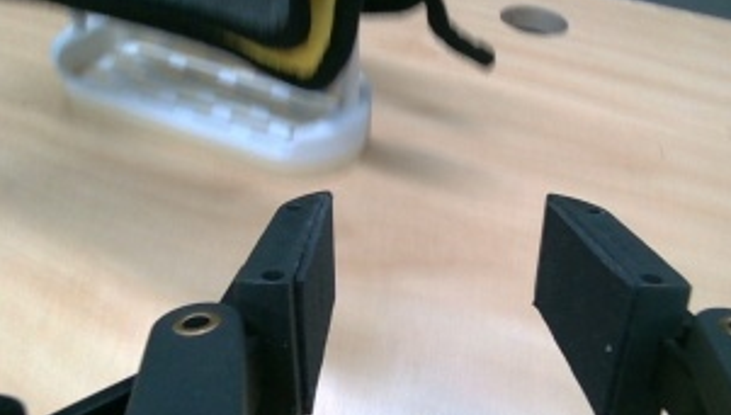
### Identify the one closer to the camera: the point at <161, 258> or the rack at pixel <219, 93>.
Looks like the point at <161, 258>.

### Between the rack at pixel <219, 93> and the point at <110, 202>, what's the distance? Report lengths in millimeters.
About 77 mm.

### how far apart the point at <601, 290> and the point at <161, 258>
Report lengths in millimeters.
Best guess: 167 mm.

